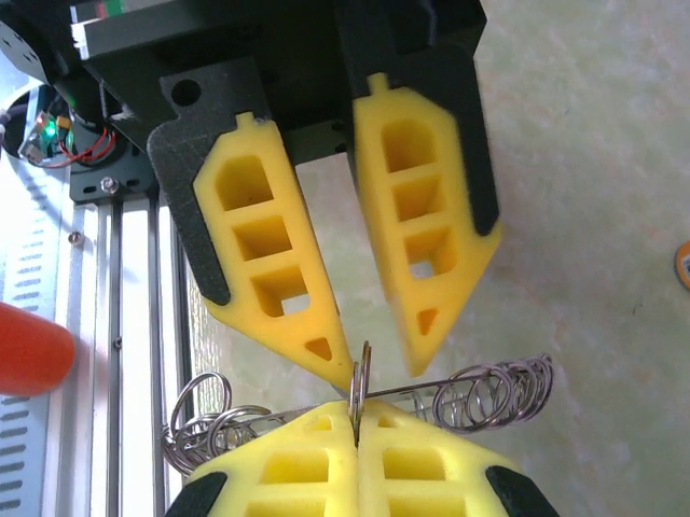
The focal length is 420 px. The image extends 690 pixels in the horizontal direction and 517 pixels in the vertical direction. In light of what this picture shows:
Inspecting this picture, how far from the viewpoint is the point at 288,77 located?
0.11 metres

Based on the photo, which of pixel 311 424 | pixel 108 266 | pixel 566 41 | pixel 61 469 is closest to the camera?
pixel 311 424

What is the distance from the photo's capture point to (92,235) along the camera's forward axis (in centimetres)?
33.7

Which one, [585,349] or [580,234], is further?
[580,234]

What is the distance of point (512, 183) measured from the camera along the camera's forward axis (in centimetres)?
35.9

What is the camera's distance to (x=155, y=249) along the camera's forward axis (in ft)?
1.10

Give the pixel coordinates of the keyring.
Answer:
(363,372)

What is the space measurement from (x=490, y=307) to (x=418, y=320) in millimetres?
242

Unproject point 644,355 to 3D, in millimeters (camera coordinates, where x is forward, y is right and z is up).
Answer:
(303, 216, -71)

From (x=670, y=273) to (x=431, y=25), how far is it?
344 mm

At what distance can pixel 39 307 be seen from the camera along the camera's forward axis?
1.035 feet

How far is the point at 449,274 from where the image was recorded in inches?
3.61

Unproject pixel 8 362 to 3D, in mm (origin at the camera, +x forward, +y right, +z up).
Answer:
(247, -202, -61)

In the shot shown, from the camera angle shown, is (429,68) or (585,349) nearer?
(429,68)

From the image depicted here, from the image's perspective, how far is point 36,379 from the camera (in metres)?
0.27

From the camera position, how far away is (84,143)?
0.36 metres

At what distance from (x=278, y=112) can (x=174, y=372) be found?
24.2 cm

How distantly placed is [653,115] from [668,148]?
3.7 cm
